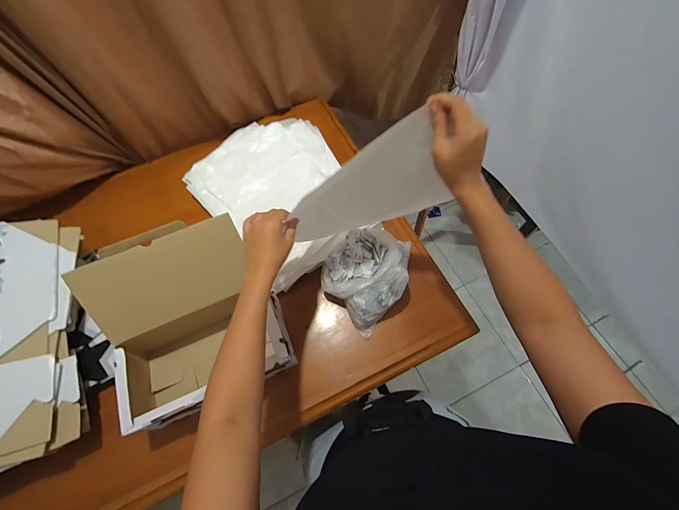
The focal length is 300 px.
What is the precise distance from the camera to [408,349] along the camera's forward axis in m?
0.58

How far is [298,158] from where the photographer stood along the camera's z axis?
2.475 feet

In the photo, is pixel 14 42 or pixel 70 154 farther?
pixel 70 154

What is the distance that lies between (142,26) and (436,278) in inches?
30.84

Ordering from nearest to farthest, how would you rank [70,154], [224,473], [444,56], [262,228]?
[224,473], [262,228], [70,154], [444,56]

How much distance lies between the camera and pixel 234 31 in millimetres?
653

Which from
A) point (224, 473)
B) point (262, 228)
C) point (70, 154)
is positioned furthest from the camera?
point (70, 154)

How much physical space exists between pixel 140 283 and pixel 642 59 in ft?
2.95

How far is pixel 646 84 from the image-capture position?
47.3 centimetres

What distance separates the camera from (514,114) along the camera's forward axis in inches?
27.50

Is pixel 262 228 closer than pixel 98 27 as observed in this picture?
Yes

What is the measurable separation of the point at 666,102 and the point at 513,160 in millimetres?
295

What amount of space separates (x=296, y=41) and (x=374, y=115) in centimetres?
30.8

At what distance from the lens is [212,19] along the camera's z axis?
610 millimetres

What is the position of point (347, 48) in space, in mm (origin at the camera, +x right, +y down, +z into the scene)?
(21, -533, 771)

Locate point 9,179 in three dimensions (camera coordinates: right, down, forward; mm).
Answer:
(-723, -165, 651)

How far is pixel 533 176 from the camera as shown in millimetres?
719

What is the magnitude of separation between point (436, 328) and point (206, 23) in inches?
30.38

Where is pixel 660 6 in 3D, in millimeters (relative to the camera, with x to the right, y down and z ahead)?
(452, -350, 419)

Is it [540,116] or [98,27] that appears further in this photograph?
[540,116]

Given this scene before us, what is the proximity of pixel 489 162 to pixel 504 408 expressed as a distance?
92.3 centimetres

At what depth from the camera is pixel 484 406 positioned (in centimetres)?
117.3

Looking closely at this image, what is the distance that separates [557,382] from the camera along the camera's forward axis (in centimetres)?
30.4
